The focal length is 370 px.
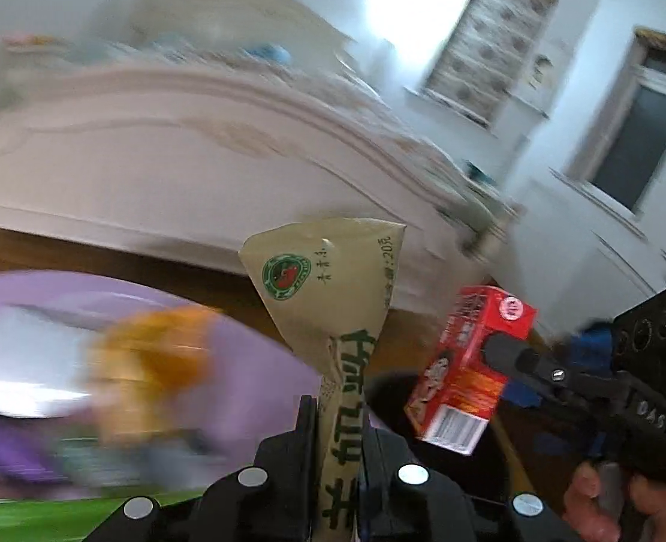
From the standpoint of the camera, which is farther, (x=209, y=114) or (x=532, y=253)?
(x=532, y=253)

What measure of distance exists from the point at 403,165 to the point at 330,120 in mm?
246

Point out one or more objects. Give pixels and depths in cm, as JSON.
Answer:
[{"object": "tan paper wrapper", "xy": [335, 323], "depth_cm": 8.7}, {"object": "white bed", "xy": [149, 155], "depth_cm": 84.5}]

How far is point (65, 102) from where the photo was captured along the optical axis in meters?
0.682

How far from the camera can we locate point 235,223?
40.38 inches

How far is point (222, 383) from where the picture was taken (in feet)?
0.827

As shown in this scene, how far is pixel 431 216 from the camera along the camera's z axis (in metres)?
1.153

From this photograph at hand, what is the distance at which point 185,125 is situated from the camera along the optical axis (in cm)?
82.7

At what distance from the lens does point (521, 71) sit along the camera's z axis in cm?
227.4

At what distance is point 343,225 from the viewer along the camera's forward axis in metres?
0.102

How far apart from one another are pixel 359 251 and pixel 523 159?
283.4 centimetres

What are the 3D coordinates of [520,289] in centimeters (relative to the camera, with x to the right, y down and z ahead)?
(120.4, 8.9, 217.2)

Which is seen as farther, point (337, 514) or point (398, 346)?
point (398, 346)

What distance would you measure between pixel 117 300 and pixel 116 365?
0.237 feet

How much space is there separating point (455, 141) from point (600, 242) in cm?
140.7

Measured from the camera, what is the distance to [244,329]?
12.14 inches

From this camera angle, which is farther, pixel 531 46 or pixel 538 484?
pixel 531 46

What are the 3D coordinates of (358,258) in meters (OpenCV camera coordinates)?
(0.006, -0.003, 0.093)
